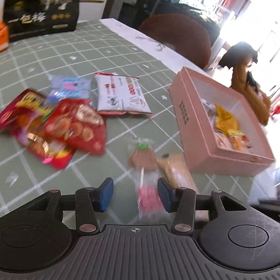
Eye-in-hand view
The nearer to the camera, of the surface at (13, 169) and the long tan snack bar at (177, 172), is the surface at (13, 169).
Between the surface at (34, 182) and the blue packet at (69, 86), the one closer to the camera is the surface at (34, 182).
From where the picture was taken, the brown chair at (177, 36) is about 0.849 m away.
